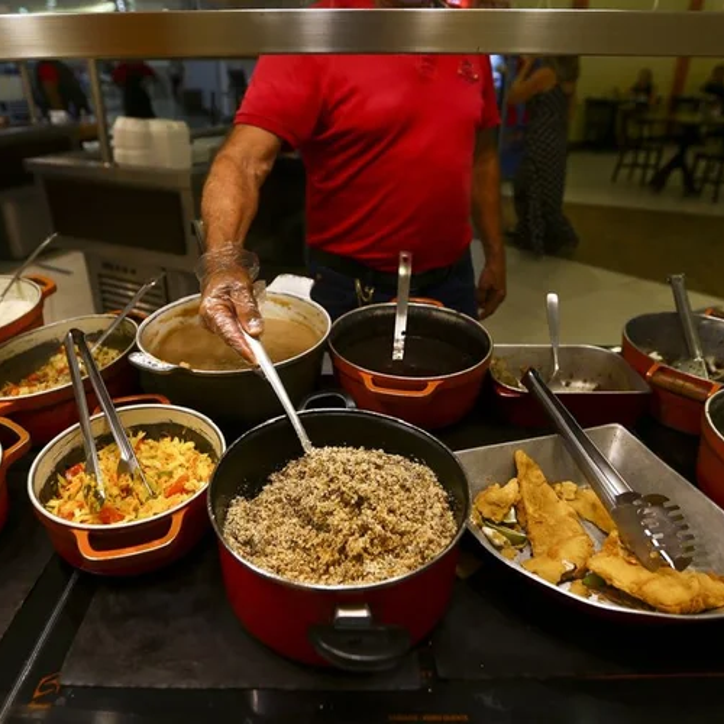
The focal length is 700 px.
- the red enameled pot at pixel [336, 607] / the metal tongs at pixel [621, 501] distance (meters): 0.337
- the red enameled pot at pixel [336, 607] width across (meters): 0.236
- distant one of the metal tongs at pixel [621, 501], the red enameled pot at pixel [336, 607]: metal tongs
